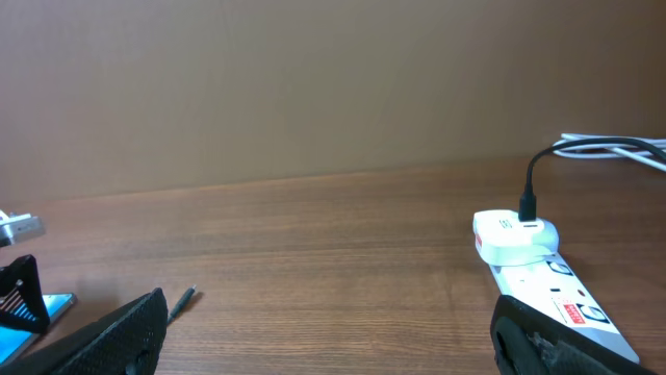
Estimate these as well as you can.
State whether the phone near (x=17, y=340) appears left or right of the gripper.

For the phone near (x=17, y=340), it's left.

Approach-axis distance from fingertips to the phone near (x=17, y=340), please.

I'd say 0.176 m.

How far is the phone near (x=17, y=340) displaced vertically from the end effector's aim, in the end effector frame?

Around 0.219 m down, I think.

